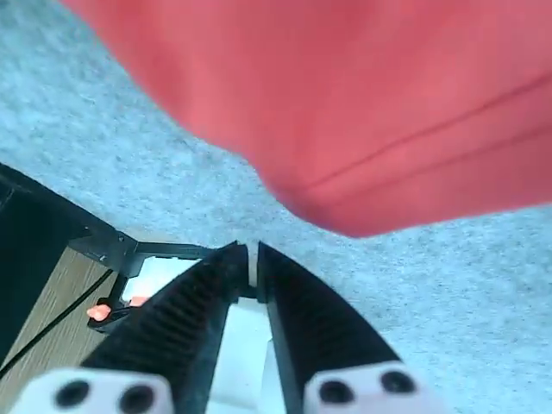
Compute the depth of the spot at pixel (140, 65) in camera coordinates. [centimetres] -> Approx. 12.7 cm
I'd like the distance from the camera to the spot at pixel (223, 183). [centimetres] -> Approx. 16.9 cm
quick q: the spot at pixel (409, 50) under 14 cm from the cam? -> Yes
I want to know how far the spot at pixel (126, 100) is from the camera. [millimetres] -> Approx. 141 mm
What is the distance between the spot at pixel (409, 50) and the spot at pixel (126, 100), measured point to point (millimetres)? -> Approx. 96 mm
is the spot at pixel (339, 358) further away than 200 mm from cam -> No
